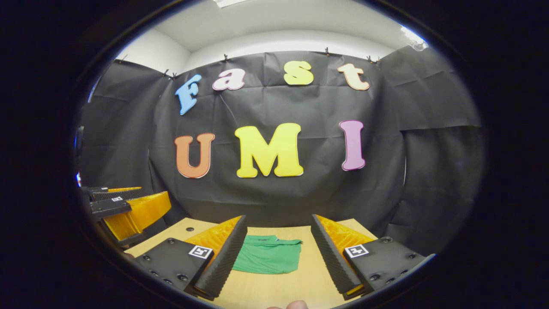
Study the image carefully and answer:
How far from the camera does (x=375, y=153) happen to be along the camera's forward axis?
25.90 inches

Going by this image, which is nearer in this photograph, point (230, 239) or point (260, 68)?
point (230, 239)

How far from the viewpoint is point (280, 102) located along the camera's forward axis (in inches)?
29.41

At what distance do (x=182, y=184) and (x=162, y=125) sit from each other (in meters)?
0.542

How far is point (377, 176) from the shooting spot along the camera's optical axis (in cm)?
64.9

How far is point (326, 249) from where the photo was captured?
0.081m

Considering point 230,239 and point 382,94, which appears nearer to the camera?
point 230,239

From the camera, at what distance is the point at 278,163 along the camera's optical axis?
712 mm

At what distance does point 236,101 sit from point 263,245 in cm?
89.7

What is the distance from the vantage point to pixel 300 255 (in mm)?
427

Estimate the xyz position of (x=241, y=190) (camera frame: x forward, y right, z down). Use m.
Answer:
(0.718, -0.187, 0.200)

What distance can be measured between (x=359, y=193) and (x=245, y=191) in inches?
25.43

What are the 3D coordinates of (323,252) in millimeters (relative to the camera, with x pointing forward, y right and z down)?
(84, 40, 90)

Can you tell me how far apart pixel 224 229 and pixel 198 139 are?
0.799 m

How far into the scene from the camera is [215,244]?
7.8 cm

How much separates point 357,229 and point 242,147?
816mm

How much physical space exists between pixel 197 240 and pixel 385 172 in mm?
926

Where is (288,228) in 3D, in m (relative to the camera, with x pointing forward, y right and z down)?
(0.682, 0.075, 0.451)

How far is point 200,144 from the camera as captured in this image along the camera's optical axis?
0.747 meters

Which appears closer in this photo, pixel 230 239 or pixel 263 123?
pixel 230 239

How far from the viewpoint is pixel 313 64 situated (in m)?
0.753
